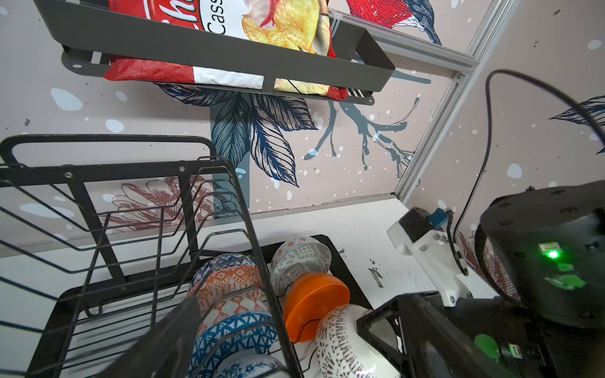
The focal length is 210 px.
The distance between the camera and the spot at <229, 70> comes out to 24.3 centimeters.
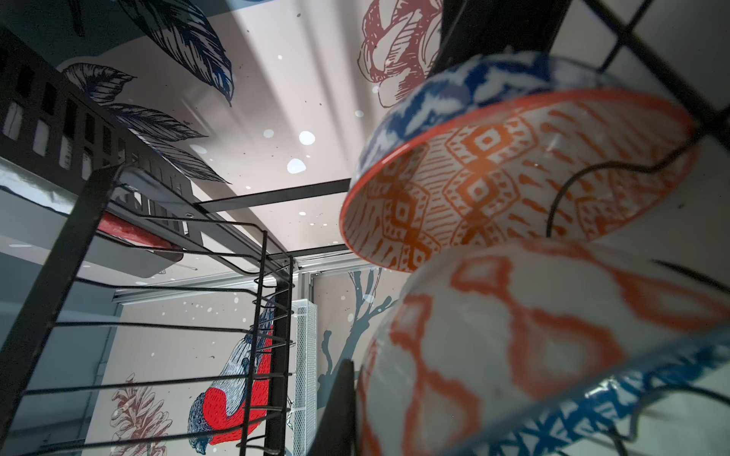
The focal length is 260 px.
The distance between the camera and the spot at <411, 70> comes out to 28.4 centimeters.
